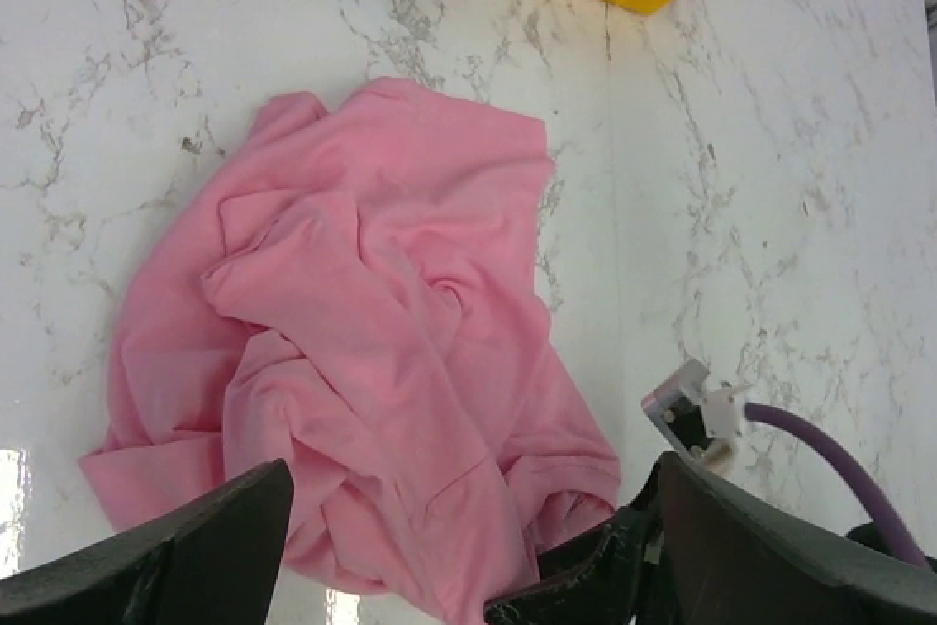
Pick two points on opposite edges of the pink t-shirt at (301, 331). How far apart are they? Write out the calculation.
Actual size ≈ 29.4 cm
Endpoints: (133, 279), (595, 423)
Apparent size = √((595 - 133)² + (423 - 279)²) = 484 px
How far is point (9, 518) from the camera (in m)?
0.28
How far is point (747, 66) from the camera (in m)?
0.59
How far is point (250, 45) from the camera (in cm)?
36.5
